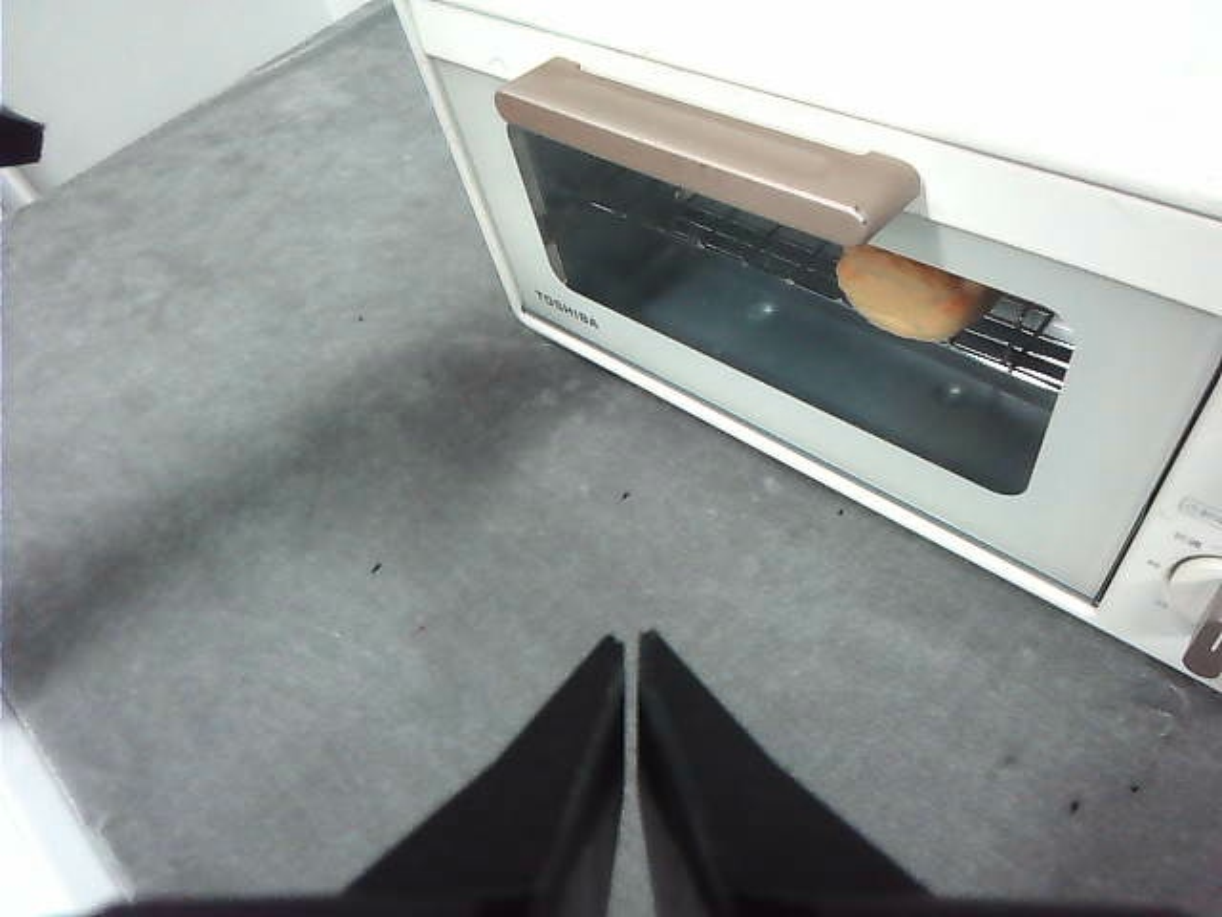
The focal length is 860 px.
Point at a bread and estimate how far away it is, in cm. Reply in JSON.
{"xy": [913, 300], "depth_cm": 29.2}
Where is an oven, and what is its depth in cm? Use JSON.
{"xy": [694, 228], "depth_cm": 47.3}
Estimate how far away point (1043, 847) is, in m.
0.292
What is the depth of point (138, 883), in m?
0.335
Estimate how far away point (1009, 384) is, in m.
0.367
